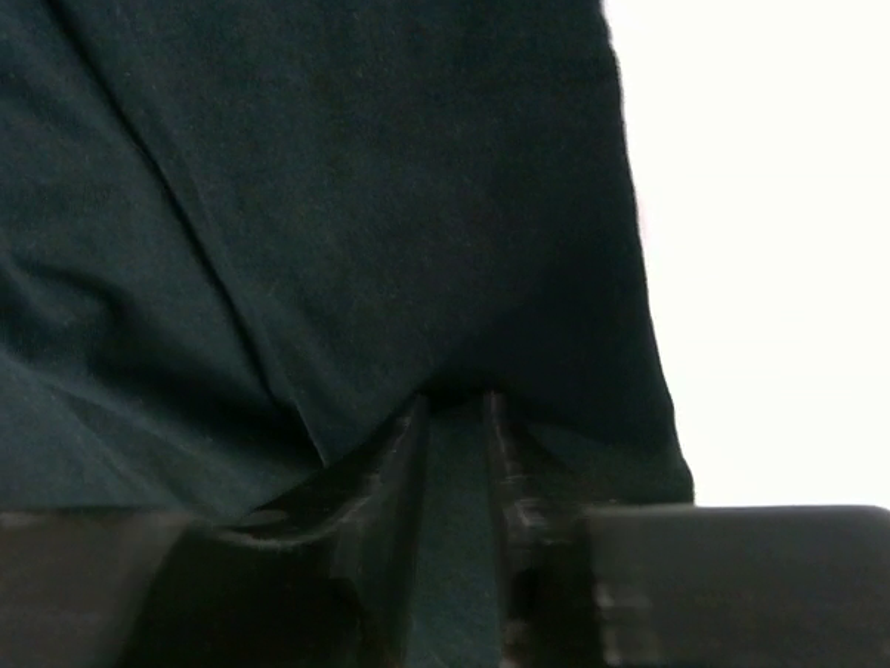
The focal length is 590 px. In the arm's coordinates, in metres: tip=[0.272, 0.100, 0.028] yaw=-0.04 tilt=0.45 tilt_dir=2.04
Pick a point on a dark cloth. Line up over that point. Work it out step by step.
Dark cloth: at (303, 201)
Going straight down, the gripper lands at: (456, 406)
Gap right in the image ≈ -0.034 m
Gap up in the image ≈ 0.052 m
Image right, in the arm's axes = (cos(yaw), sin(yaw)) = (cos(-0.04), sin(-0.04)) = (0.999, -0.040)
Image up, in the arm's axes = (-sin(yaw), cos(yaw)) = (0.040, 0.999)
Move = gap right · image right + gap up · image up = -0.034 · (0.999, -0.040) + 0.052 · (0.040, 0.999) = (-0.032, 0.053) m
Target = tip + move = (0.272, 0.100) + (-0.032, 0.053) = (0.240, 0.153) m
Distance to move = √((-0.032)² + 0.053²) = 0.062 m
Lined up to begin with (within 0.02 m)? 0.062 ≥ 0.02, so no
